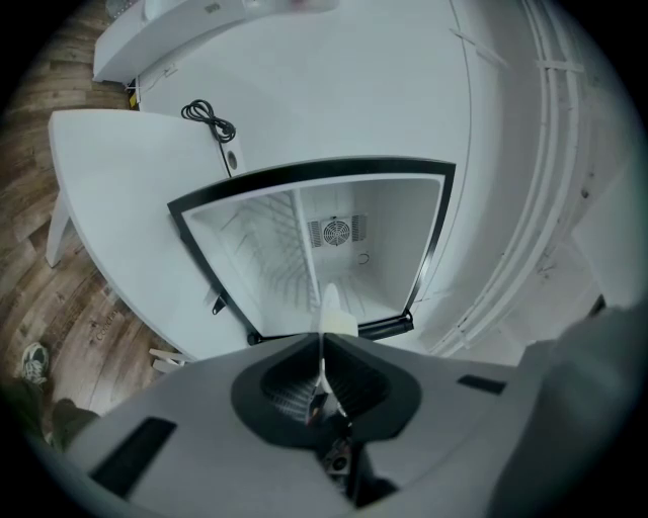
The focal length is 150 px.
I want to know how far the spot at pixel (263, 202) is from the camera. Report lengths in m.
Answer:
~0.381 metres
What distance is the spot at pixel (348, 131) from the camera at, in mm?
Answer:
~458 millimetres
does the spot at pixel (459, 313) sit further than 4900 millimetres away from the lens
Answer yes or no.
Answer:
no
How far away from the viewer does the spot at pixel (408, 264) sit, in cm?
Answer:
~33.5 centimetres
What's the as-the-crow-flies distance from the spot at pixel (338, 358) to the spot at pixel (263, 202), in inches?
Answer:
~15.7 inches
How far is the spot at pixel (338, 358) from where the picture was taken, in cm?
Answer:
~8.8 centimetres
